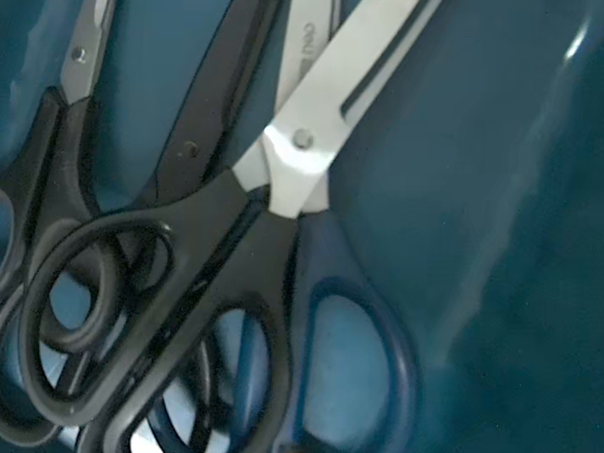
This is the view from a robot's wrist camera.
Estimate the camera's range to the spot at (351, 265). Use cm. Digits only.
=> 16.4
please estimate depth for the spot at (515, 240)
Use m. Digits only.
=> 0.164
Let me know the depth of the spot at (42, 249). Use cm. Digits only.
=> 14.8
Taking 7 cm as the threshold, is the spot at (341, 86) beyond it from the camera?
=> yes
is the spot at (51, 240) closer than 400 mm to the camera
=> yes
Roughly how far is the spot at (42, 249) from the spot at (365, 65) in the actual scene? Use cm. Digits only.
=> 9.6
